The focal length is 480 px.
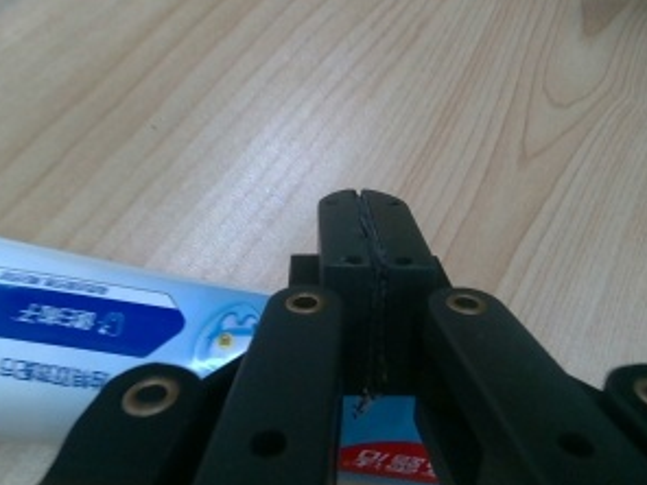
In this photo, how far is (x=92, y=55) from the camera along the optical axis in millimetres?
157

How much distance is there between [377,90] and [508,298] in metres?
0.082

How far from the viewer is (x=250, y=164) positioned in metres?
0.148

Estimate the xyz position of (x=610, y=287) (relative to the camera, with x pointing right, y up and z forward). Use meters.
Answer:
(0.090, -0.014, 0.146)

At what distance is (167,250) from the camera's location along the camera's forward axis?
0.135 meters

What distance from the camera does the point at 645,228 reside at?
0.156 meters

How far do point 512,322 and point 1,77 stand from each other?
0.543 ft

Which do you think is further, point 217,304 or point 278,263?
point 278,263

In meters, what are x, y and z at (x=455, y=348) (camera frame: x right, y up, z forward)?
(0.018, -0.015, 0.066)

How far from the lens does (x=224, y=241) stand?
13.8cm

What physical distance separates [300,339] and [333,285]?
18mm

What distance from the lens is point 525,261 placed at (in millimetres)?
146

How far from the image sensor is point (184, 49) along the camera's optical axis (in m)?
0.162

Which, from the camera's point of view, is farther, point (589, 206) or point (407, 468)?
point (589, 206)

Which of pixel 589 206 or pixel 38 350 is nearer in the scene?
pixel 38 350

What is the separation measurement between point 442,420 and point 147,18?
0.162 metres

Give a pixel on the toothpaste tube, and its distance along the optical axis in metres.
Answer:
(29,326), 0.095 metres

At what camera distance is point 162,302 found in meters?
0.099
